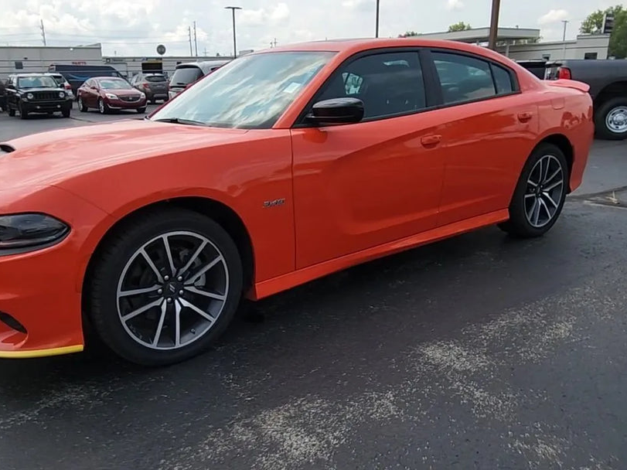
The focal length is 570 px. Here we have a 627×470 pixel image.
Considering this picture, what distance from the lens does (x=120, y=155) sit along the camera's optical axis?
8.91ft

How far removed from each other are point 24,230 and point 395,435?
1.78 meters

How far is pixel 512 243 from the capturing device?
4857 mm

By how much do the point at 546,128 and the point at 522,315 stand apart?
72.1 inches

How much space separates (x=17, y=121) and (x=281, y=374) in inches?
769

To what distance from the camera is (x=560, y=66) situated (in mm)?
10961

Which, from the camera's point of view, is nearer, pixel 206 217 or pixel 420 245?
pixel 206 217

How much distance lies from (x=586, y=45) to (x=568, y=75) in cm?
4074

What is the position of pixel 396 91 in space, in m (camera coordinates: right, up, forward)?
(0.53, 0.93, 3.75)

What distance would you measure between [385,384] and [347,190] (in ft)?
3.78

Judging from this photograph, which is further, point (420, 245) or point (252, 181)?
point (420, 245)

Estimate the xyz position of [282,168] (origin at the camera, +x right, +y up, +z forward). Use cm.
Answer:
(-17, 35, 306)

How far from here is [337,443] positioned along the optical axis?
2.33 meters

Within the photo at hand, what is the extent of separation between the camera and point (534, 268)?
4299mm

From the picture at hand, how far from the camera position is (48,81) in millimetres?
20362

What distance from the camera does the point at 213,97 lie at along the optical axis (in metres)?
3.78

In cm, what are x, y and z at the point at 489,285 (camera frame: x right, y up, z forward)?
(120, -35, 398)

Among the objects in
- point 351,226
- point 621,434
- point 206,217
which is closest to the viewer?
point 621,434

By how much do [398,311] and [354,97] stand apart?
1339mm

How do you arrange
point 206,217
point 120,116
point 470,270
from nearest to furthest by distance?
1. point 206,217
2. point 470,270
3. point 120,116

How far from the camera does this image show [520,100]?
4.45 metres

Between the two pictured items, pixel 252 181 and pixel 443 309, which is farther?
pixel 443 309

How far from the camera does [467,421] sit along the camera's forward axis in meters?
2.48
